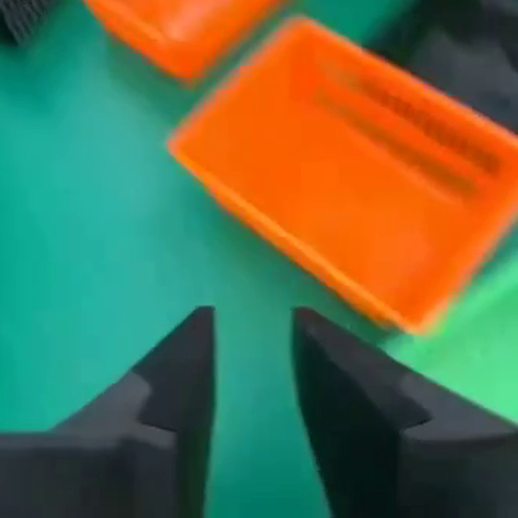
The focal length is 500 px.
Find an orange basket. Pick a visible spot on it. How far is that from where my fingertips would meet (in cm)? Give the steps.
Where the fingertips would meet: at (253, 334), depth ≈ 11.0 cm
Orange basket: at (384, 184), depth ≈ 30.0 cm
Ahead = object depth - fingertip depth = 30.0 - 11.0 = 19.0 cm
Right of the fingertips ≈ 9.7 cm
Down from the fingertips ≈ -5.8 cm
Straight-line distance = √(ahead² + right² + down²) = √(19.0² + 9.7² + (-5.8)²) = 22.1 cm
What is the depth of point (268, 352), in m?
0.275
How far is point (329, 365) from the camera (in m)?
0.079
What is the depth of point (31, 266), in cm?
30.6
